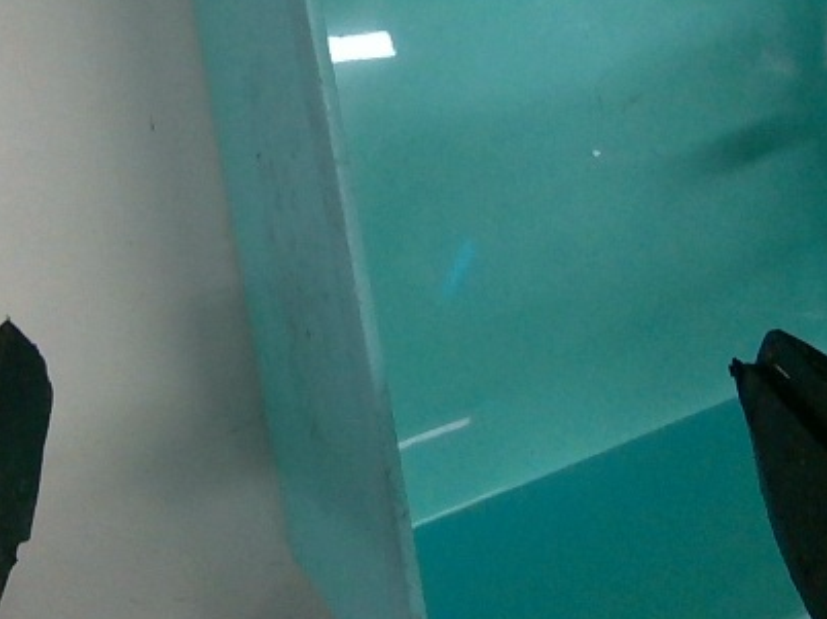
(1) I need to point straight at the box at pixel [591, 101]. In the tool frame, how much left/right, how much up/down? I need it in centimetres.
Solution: right 8.9, down 5.8
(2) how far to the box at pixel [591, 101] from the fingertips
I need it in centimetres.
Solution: 23.0
